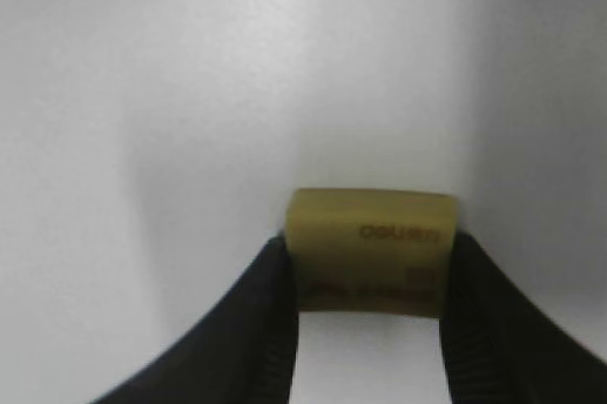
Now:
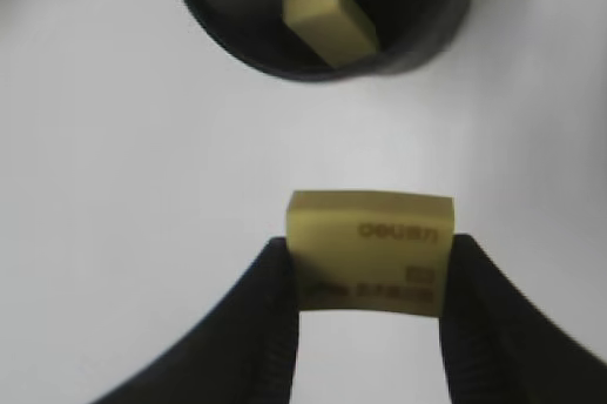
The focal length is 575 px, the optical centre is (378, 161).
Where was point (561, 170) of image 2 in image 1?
[452, 35]
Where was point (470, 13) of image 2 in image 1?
out of view
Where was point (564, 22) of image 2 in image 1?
out of view
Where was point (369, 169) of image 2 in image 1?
[15, 111]
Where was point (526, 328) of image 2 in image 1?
on the gripper
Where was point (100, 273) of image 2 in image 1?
out of view
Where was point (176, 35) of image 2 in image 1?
out of view
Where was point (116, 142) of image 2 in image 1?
out of view
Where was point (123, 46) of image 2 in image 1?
out of view
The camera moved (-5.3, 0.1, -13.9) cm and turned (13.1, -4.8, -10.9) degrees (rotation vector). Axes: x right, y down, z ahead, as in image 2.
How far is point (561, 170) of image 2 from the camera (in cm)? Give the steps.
Same point in image 1: (452, 35)
Lens distortion: small
With the camera's turn undone = (452, 35) rotated by (-13.1, 4.8, 10.9) degrees = (510, 187)
Disparity in x = 510 - 561 = -51 px
Pixels from centre = 510 - 378 = 132 px
Depth = (focal length · move right - pixels from centre · move ahead) / disparity = (575 · (-5.3) - 132 · (-13.9)) / (-51) = (-3047.5 - (-1834.8)) / (-51) = -1212.7 / (-51) = 23.8 cm
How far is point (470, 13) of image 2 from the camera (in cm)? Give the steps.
Same point in image 1: out of view, so can't triangulate
Depth ≈ 23.1 cm
